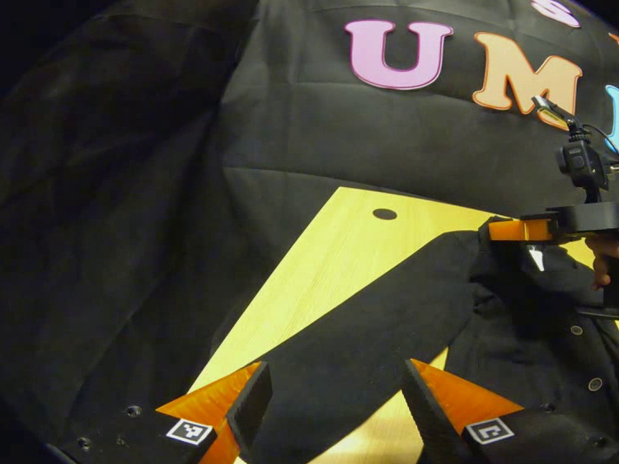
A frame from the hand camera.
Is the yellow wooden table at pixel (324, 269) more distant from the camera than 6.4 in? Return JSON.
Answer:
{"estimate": true}
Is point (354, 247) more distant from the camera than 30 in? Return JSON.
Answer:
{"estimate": false}
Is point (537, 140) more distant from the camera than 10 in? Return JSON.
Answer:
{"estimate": true}
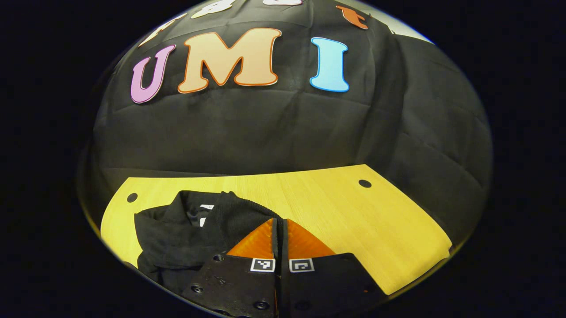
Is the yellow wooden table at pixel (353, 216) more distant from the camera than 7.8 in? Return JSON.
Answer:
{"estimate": true}
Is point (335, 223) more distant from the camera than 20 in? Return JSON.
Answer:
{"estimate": false}
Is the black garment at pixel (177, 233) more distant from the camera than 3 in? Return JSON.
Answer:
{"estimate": true}
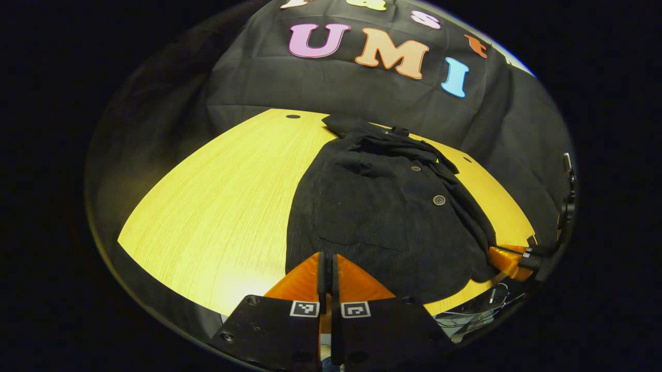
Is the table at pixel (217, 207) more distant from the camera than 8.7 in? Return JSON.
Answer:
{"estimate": false}
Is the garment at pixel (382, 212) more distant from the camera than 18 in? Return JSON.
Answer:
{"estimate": false}
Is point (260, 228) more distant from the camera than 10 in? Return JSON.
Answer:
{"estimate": false}
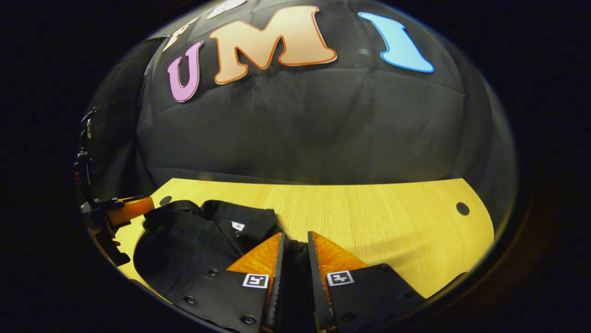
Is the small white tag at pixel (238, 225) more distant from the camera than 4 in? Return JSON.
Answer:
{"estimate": true}
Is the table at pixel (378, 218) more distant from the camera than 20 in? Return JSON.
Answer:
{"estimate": false}
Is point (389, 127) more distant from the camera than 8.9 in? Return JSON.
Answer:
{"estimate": true}
